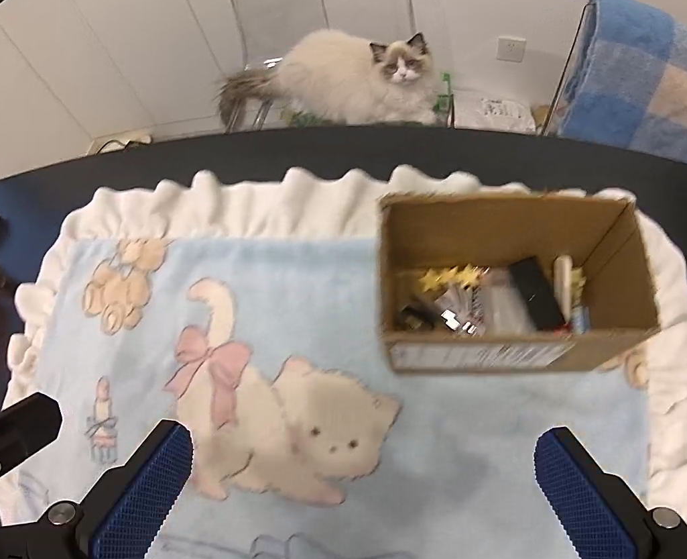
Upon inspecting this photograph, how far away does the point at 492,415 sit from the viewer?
1.100 feet

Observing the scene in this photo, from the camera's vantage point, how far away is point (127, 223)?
1.627 feet

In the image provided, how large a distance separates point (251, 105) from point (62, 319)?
2.561ft

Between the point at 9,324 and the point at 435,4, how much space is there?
4.159 ft

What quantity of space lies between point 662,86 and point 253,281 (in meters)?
0.691

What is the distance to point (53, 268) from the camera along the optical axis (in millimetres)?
497

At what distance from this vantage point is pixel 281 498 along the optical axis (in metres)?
0.336

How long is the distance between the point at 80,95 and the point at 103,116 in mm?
167

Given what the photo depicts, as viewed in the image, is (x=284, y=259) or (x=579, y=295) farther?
(x=284, y=259)

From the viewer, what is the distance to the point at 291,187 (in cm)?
44.8

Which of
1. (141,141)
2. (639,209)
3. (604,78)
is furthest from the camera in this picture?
(141,141)

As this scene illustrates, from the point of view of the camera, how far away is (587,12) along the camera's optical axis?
1.514 feet

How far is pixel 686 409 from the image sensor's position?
290 millimetres

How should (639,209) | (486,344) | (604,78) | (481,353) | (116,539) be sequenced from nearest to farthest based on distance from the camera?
(116,539)
(486,344)
(481,353)
(639,209)
(604,78)

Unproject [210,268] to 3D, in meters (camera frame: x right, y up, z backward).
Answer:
(-0.149, 0.014, -0.445)

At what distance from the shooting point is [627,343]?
23.8cm

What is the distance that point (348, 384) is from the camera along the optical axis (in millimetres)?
371

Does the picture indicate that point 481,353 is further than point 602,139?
No

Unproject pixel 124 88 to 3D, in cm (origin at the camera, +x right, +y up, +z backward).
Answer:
(-91.2, 80.6, -140.9)

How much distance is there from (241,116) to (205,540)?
982 millimetres

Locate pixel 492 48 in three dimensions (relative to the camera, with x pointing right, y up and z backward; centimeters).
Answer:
(45.5, 73.2, -108.7)

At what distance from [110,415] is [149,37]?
53.31 inches

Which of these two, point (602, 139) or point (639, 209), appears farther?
point (602, 139)
